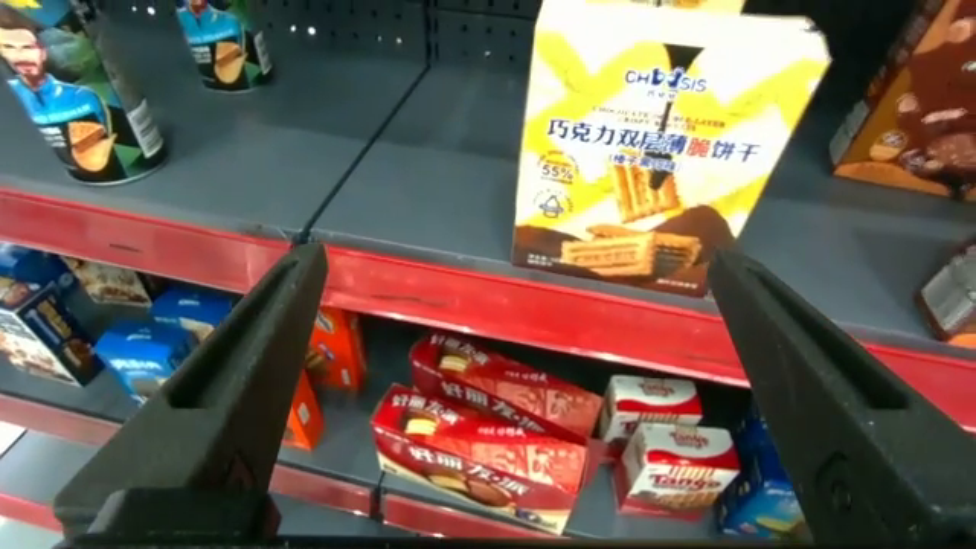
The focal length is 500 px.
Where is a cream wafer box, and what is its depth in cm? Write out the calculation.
Position in the image: (664, 138)
Opposite edges: (523, 124), (779, 156)
Size in pixels = sqrt((779 - 523)^2 + (156 - 124)^2) = 258 px
Physical size ≈ 11.1 cm
Depth = focal length * physical size / size in pixels = 500 * 11.1 / 258 = 21.5 cm
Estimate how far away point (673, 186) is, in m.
0.232
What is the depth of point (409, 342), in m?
0.728
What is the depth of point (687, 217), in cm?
24.2
